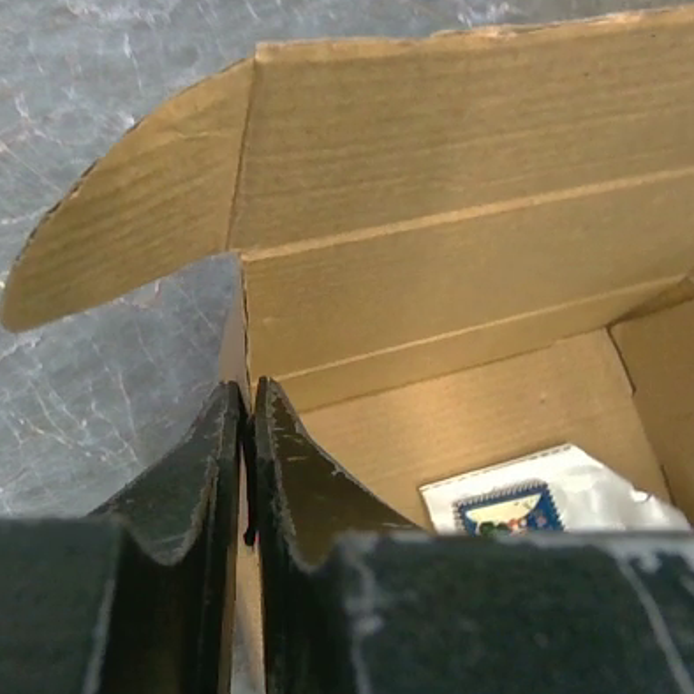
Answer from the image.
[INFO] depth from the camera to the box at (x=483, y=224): 15 cm
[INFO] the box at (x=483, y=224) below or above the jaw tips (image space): above
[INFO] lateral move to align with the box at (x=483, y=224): 5 cm right
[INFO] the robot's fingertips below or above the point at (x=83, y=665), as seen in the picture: above
